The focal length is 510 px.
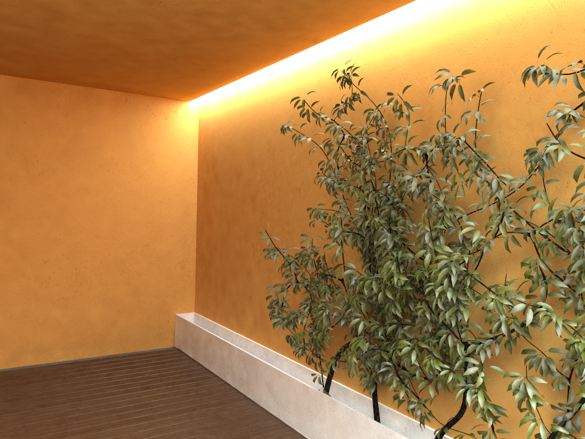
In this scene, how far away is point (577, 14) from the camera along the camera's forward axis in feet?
7.81

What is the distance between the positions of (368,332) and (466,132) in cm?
145

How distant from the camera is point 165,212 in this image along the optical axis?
6.08m

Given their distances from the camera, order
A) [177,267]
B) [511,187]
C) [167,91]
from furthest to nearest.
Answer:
[177,267], [167,91], [511,187]

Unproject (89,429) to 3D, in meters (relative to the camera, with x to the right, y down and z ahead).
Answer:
(-1.54, 1.59, 3.83)

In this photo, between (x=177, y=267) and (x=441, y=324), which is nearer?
(x=441, y=324)

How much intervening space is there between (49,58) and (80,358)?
318 cm

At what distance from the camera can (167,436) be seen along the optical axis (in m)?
3.74

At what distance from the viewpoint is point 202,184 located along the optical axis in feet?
20.2

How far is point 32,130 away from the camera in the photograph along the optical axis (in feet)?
17.3

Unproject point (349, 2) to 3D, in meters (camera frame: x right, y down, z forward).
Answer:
(0.35, -1.34, 3.13)

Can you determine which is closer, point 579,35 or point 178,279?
point 579,35

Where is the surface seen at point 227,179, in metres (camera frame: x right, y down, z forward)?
(-0.71, -0.44, 5.56)

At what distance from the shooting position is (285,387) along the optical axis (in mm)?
4042

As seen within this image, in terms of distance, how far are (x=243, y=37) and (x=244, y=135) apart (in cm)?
151

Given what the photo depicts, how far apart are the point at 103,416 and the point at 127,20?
3.04m

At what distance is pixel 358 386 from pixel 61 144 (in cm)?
399

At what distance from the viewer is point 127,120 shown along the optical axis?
581 centimetres

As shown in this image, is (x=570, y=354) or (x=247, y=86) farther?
(x=247, y=86)

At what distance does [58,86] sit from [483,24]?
14.5ft

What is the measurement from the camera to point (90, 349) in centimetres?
567

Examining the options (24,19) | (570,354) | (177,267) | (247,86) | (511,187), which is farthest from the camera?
(177,267)

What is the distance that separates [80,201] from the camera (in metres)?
5.56
